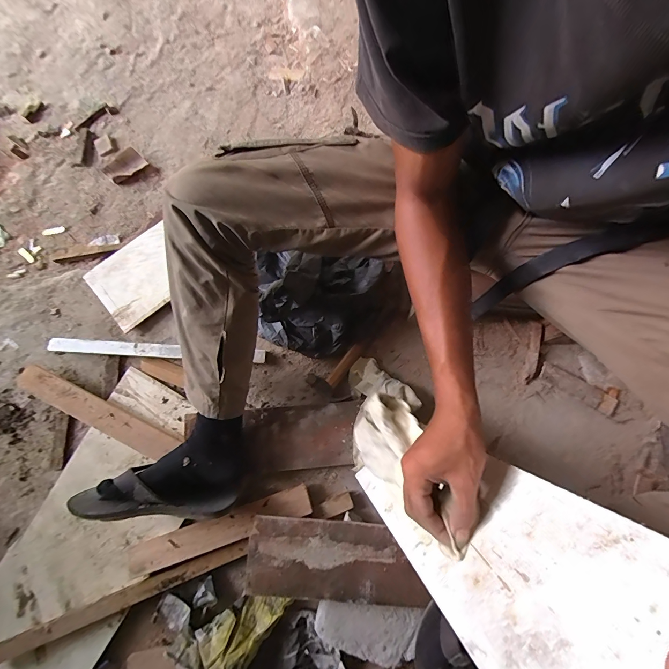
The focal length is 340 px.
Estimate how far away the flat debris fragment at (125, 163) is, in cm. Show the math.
Endpoints: (107, 177), (141, 154)
Real size ≈ 10.5 cm
Size in the image = √((141 − 107)² + (177 − 154)²) = 41 px
Distance = focal length × real size / size in the image = 340 × 10.5 / 41 = 87.1 cm
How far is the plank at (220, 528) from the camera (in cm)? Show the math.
Endpoints: (129, 564), (309, 498)
Real size ≈ 35.9 cm
Size in the image = √((309 − 129)² + (564 − 498)²) = 192 px
Distance = focal length × real size / size in the image = 340 × 35.9 / 192 = 63.6 cm
